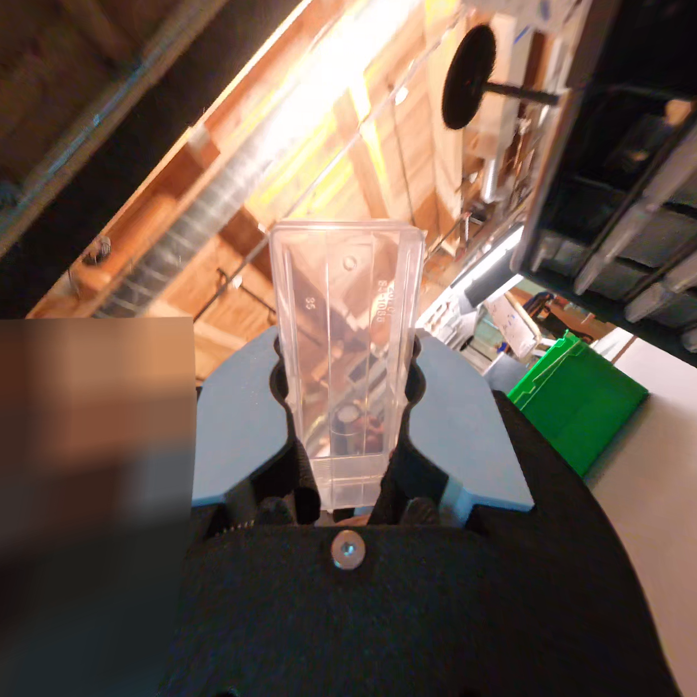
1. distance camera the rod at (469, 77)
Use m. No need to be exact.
I'd say 1.45 metres.
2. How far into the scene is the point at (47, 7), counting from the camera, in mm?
It's about 1416 millimetres away.
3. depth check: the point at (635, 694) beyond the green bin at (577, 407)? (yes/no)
no
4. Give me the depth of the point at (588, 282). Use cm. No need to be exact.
That's 27 centimetres.
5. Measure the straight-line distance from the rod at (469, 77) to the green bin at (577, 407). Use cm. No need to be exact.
About 179 centimetres apart.
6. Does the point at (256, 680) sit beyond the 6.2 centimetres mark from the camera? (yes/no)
no
